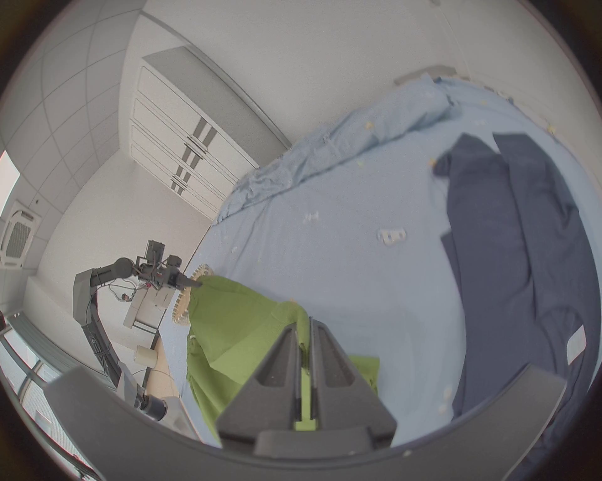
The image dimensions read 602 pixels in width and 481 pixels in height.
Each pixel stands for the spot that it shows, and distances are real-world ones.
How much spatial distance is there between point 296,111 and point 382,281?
5.363 ft

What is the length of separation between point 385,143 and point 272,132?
1.450 metres

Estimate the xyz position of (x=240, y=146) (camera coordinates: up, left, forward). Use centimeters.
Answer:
(78.0, 49.3, 117.5)

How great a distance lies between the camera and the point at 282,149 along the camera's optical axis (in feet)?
5.079

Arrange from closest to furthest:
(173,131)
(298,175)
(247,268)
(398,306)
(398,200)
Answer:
(398,306) < (398,200) < (247,268) < (298,175) < (173,131)

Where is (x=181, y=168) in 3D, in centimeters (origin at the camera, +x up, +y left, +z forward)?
(83.7, 137.8, 152.8)

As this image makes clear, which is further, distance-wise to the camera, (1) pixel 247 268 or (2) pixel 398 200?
(1) pixel 247 268

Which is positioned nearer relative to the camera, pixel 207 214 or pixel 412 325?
pixel 412 325

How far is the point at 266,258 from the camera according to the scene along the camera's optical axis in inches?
18.41

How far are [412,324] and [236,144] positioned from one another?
1.491 meters

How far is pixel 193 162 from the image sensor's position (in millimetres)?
1405

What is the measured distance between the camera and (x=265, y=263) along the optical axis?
0.456 metres

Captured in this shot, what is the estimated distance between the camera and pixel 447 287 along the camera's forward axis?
0.164m

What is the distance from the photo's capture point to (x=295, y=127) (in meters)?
1.404

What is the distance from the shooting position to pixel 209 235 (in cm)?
118.3

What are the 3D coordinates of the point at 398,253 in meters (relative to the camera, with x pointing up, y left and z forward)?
(-0.020, -0.159, 0.237)

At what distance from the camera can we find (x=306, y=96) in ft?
3.667

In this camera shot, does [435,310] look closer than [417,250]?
Yes

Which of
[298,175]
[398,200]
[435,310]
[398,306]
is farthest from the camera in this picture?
[298,175]

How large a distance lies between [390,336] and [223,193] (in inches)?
78.51

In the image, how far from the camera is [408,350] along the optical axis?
0.155 m

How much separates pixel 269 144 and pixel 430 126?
56.32 inches

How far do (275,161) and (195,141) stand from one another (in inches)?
35.14
